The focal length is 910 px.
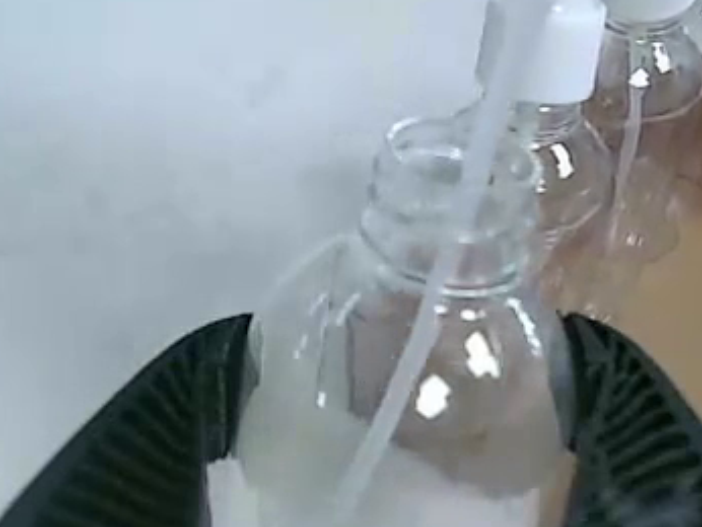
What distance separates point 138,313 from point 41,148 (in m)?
0.085

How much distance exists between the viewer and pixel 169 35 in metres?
0.380

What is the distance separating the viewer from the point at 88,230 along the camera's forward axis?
301 millimetres

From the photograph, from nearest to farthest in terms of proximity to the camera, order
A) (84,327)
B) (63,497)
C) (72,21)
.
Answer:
(63,497) < (84,327) < (72,21)

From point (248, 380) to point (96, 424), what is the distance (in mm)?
26

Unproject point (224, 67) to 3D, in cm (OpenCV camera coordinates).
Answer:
(-5.1, -7.9, 36.8)

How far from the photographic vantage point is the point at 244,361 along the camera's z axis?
127 millimetres

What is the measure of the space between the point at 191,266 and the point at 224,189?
0.037 m

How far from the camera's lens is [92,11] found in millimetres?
388

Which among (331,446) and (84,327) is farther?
(84,327)

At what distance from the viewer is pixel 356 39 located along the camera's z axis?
0.390 metres

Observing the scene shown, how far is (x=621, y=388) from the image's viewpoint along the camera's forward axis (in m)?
0.113

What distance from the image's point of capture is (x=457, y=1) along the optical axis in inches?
16.51

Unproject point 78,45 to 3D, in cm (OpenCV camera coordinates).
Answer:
(-10.9, -8.8, 37.1)

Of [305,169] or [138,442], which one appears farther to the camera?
[305,169]

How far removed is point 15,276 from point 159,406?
0.193 m

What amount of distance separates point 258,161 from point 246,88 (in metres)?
0.044

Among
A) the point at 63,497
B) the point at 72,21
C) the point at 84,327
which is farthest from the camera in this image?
the point at 72,21

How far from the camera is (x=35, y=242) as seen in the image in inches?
11.68

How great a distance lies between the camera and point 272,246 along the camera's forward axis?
11.86 inches

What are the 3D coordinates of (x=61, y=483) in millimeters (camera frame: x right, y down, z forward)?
(-28, 22, 95)

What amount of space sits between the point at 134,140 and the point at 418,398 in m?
0.235

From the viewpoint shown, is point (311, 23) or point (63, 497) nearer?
point (63, 497)
